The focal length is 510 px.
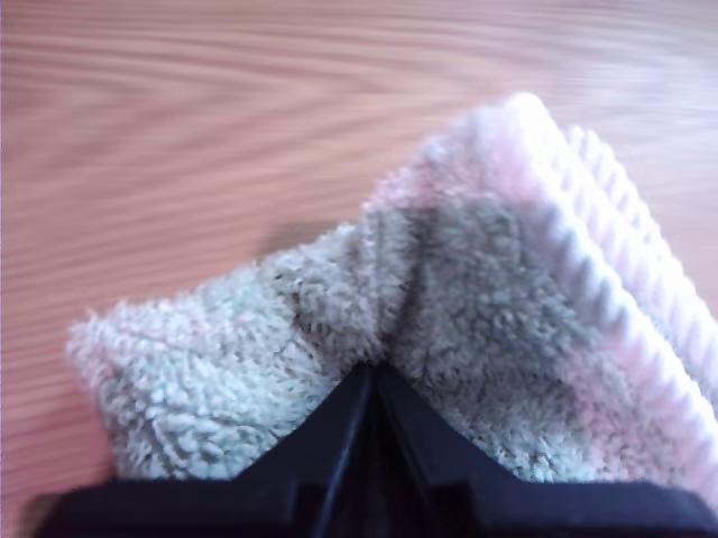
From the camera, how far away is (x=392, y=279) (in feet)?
0.41

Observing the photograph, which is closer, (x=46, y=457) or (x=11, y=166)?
(x=46, y=457)

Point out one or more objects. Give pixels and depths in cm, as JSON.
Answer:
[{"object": "folded tea towel", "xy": [450, 326], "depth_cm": 12.3}]

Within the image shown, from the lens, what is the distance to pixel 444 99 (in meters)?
0.17

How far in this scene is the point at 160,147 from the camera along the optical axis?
0.15 meters

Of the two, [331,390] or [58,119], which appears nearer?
[331,390]

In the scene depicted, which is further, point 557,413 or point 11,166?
point 11,166

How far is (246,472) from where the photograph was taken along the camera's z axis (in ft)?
0.26

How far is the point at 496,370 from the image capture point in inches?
4.78

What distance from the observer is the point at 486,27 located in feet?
0.58

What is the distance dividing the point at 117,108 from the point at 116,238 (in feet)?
0.13

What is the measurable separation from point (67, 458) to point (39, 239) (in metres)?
0.06

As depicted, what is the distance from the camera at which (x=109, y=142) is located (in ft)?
0.48

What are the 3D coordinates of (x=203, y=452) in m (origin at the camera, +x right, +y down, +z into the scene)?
(-0.037, 0.041, 0.115)

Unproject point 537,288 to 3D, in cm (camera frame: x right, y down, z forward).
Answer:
(4.2, 0.4, 12.4)

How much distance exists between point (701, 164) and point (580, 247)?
8.1cm

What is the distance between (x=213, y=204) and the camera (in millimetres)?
144

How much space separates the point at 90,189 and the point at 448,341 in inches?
4.15
